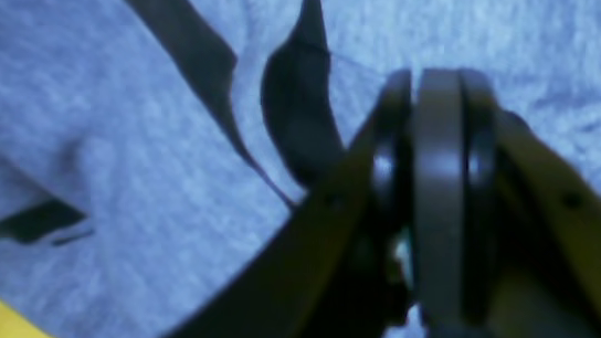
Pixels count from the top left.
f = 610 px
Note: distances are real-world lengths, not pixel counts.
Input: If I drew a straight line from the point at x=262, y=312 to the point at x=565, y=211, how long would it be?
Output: They're about 4.1 centimeters apart.
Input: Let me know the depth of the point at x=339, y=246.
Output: It's about 7.8 centimeters away.
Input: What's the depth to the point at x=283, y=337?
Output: 6.4 centimeters from the camera.
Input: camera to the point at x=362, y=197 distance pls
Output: It's roughly 8.7 centimeters from the lens.
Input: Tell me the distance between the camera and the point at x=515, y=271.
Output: 8.6 centimeters, roughly.
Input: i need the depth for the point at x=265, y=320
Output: The depth is 6.7 centimeters.
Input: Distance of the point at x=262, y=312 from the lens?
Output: 6.8 centimeters, roughly.
